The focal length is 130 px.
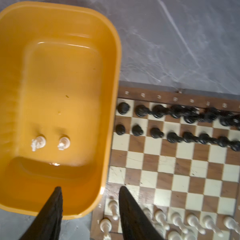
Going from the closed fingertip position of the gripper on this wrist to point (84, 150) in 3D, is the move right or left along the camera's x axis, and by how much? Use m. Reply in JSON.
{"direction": "left", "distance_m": 0.041}

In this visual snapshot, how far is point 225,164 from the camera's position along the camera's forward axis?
0.26m

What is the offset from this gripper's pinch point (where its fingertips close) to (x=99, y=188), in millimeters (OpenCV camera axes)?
(-6, 32, 78)

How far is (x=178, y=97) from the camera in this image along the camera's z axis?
23.6 centimetres

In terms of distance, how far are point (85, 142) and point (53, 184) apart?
8.3cm

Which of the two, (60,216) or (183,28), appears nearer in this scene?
(60,216)

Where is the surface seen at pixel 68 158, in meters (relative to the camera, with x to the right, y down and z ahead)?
(-0.087, 0.061, 0.218)

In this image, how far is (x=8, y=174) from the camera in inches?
6.98

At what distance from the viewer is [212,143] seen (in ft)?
0.82

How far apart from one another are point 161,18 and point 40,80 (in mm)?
223

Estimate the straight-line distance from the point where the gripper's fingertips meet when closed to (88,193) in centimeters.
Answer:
11.5

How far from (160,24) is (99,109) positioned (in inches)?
6.59

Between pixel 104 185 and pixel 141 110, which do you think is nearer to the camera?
pixel 104 185

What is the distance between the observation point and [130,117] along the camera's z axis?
22.2 cm

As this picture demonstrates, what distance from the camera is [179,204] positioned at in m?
0.24

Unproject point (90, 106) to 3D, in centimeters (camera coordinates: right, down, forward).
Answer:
(-5.1, -2.2, 22.0)

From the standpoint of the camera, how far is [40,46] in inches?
7.83

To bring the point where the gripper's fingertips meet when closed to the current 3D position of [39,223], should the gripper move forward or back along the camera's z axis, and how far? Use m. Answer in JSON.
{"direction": "back", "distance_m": 0.035}

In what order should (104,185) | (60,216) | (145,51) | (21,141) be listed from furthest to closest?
(145,51), (21,141), (104,185), (60,216)

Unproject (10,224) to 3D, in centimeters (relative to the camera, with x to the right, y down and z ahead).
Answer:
(-19.3, 17.5, 20.7)

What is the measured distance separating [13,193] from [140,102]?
22.6cm

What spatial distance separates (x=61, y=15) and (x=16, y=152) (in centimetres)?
20.6

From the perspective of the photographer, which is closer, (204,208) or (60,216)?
(60,216)

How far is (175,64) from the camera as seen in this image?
9.79 inches

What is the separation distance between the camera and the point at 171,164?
23.8cm

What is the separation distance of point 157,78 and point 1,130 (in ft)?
0.84

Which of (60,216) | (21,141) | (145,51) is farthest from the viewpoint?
(145,51)
